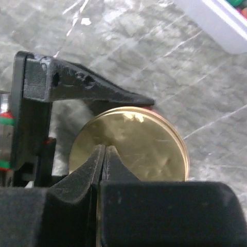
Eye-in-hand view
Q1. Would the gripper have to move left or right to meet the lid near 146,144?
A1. right

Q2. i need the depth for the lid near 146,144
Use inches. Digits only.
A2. 5.7

